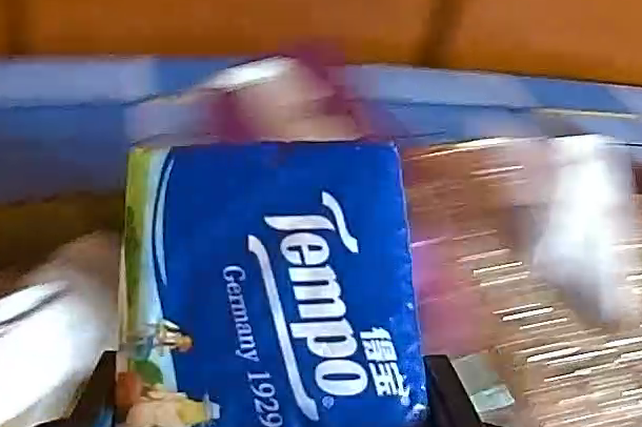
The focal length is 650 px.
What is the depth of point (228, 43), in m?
0.54
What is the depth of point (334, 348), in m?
0.10
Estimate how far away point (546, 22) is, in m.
0.61
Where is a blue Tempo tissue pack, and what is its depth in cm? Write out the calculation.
Position in the image: (274, 337)
Edge pixels: (128, 341), (422, 341)
Apparent size = 422 − 128 = 294 px
Actual size ≈ 4.9 cm
Distance = focal length × actual size ÷ apparent size = 650 × 4.9 ÷ 294 = 10.8 cm
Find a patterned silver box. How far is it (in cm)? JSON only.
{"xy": [584, 337], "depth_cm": 21.1}
